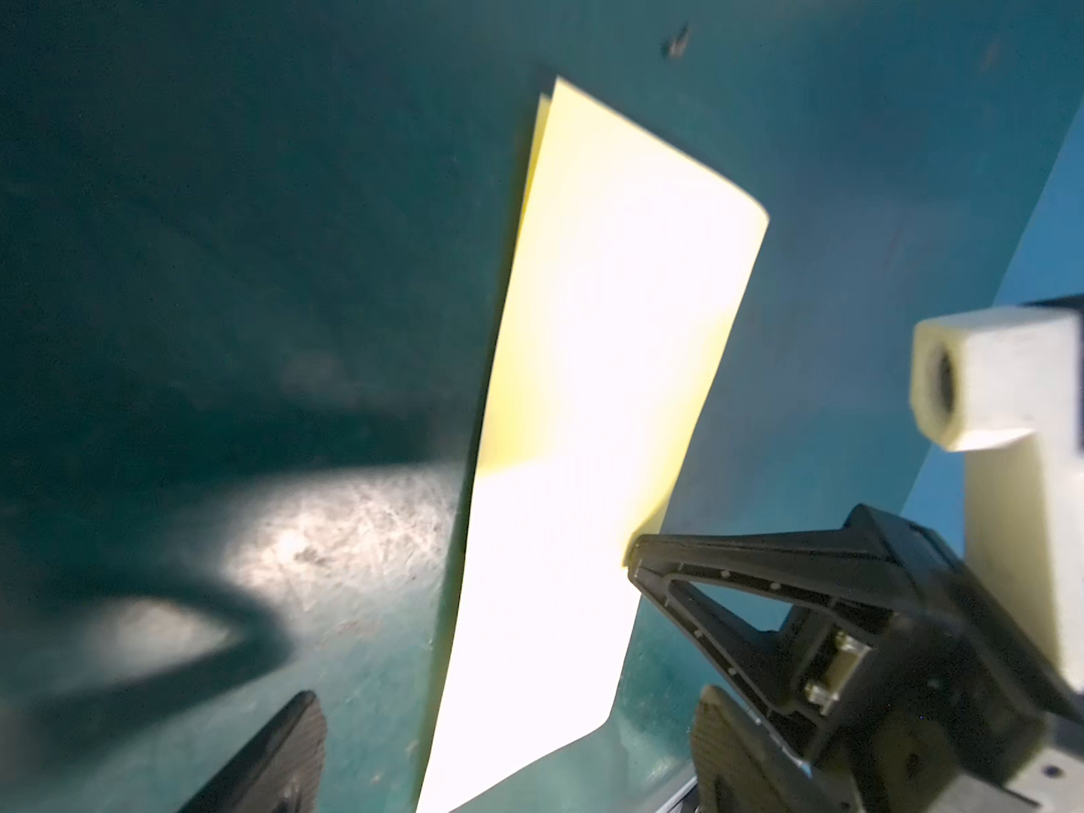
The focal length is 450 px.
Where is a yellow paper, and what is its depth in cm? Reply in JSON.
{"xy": [639, 232], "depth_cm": 12.8}
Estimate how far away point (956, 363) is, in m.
0.11
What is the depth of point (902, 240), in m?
0.24
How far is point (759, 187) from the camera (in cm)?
15.5
